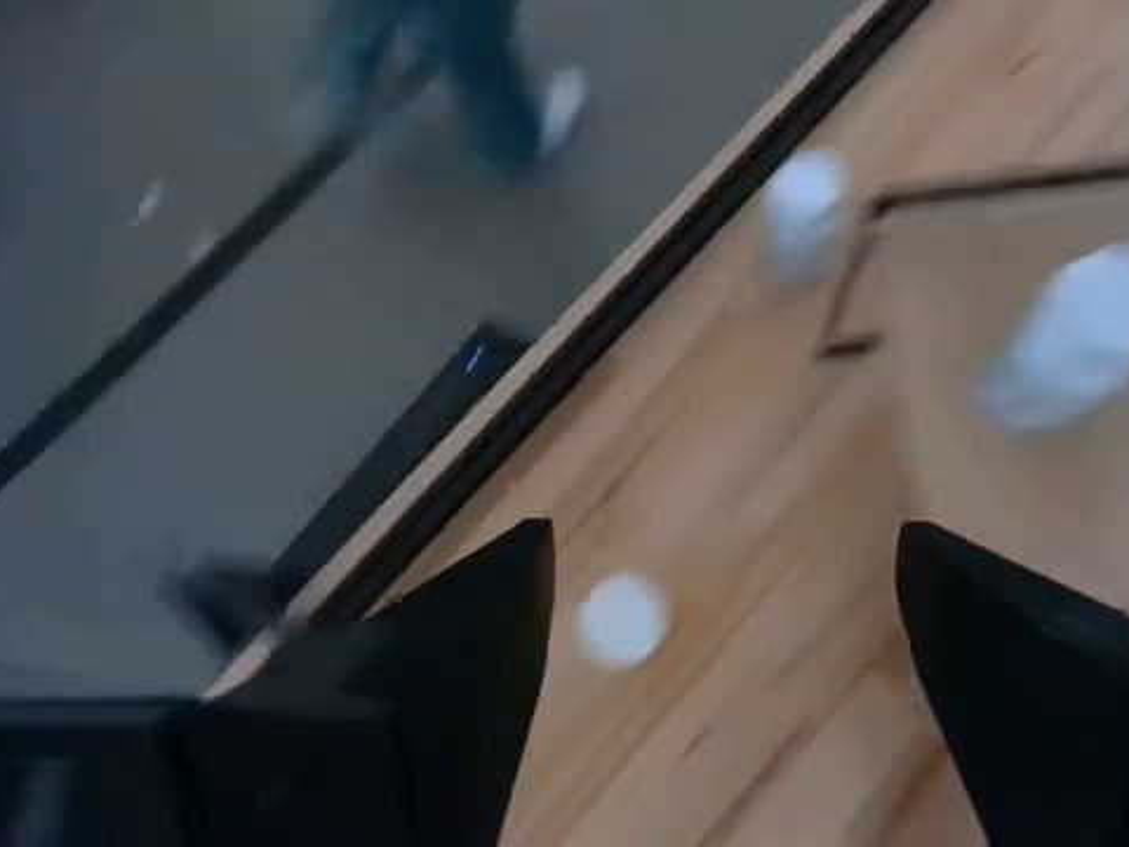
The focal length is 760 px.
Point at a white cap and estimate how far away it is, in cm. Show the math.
Position in the image: (626, 615)
Endpoints: (623, 575), (623, 667)
Apparent span = 667 - 575 = 92 px
Real span: about 4.6 cm
Distance from the camera = focal length * real span / apparent span = 760 * 4.6 / 92 = 38.0 cm
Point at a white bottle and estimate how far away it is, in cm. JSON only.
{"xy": [803, 201], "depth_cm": 43.4}
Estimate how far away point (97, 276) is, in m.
1.517
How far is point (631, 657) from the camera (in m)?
0.389
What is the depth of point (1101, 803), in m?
0.066
